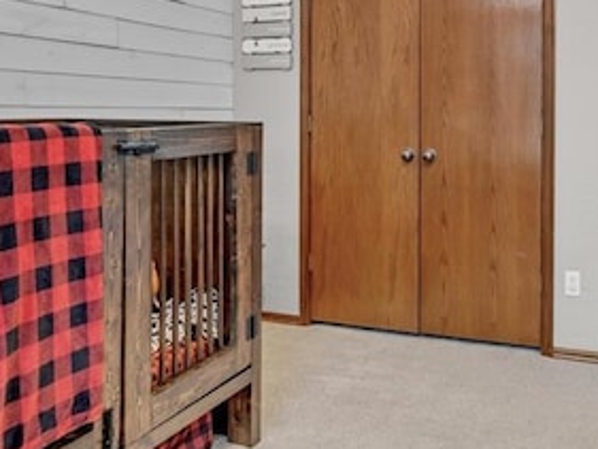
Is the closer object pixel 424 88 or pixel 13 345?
pixel 13 345

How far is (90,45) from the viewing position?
3061 millimetres

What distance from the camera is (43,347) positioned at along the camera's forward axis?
1.74 meters

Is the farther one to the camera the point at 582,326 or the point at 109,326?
the point at 582,326

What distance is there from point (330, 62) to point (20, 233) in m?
2.38

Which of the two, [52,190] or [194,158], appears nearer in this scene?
[52,190]

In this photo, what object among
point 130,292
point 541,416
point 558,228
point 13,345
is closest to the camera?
point 13,345

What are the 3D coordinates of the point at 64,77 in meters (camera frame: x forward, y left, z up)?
(2.96, 0.91, 0.59)

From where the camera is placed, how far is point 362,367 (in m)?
3.32

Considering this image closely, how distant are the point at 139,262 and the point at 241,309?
566 mm

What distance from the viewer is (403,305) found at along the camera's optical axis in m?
3.74

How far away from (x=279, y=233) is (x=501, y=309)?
48.9 inches

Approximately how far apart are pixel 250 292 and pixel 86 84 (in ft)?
3.92

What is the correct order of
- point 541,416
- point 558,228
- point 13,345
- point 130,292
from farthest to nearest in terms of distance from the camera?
point 558,228 → point 541,416 → point 130,292 → point 13,345

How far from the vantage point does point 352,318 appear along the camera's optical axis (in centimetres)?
389

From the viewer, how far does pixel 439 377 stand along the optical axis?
315 centimetres

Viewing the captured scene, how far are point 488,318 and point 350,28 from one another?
161 cm

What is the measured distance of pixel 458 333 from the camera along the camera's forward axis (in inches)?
143

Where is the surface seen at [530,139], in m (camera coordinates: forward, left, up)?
(3.31, -1.10, 0.40)

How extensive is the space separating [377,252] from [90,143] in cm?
219

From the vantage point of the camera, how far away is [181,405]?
7.36 feet

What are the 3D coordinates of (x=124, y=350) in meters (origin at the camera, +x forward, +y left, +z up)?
(2.01, 0.44, -0.31)

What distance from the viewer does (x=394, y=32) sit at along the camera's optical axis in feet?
11.6
